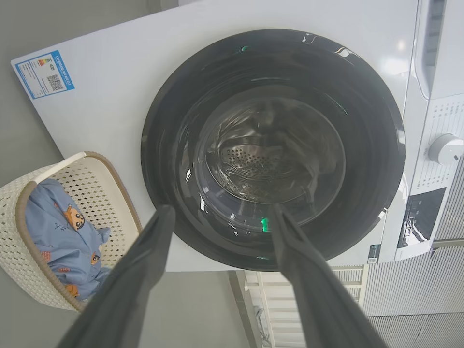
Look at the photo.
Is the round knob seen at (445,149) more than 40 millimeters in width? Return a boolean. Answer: True
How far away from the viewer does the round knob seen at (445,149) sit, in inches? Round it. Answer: 16
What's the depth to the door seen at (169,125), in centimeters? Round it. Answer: 41
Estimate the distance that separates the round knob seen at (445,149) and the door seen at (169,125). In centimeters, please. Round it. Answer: 49
